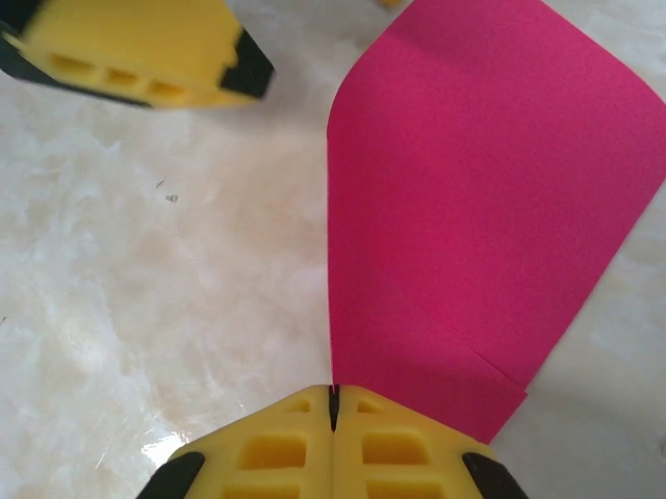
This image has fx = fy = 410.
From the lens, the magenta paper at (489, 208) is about 5 inches away.
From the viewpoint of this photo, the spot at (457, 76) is 6 inches away.
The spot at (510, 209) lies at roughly 5 inches from the camera.
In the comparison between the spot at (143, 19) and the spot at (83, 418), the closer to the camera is the spot at (143, 19).
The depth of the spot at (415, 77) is 6 inches.
